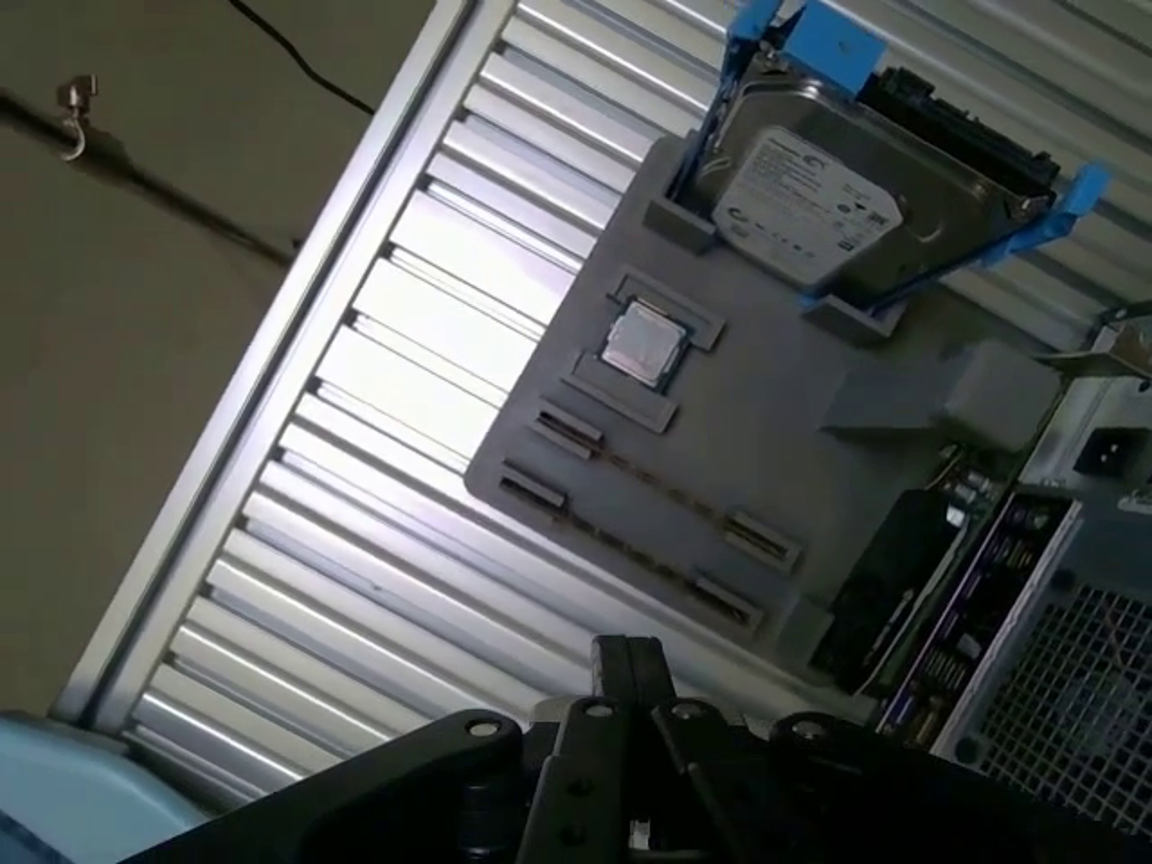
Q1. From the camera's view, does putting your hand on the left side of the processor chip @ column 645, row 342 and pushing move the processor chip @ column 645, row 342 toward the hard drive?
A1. yes

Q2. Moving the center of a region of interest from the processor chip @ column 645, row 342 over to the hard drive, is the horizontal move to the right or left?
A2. right

